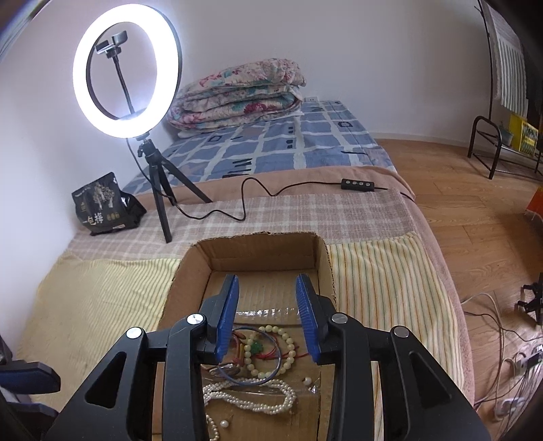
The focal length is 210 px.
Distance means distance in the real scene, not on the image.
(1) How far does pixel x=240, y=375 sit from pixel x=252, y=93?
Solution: Approximately 1046 mm.
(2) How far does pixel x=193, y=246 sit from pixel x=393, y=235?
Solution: Approximately 290 mm.
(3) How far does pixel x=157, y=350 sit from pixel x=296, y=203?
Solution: Approximately 348 mm.
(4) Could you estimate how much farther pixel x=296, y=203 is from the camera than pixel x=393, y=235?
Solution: Approximately 103 mm.
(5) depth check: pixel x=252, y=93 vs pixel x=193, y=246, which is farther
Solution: Pixel x=252, y=93.
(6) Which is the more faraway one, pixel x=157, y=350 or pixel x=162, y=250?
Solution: Pixel x=162, y=250.
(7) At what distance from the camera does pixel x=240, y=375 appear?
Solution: Approximately 180 mm.
